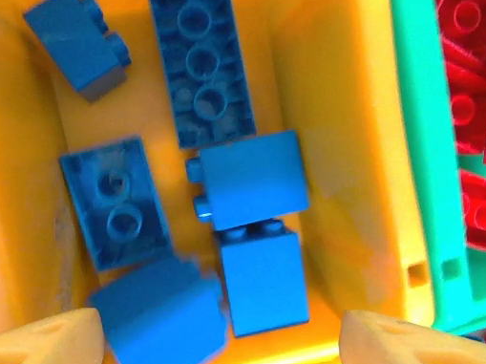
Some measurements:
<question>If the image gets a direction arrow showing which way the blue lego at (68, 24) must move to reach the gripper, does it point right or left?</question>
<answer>right</answer>
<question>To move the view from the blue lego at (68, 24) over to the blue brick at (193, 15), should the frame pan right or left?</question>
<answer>right</answer>
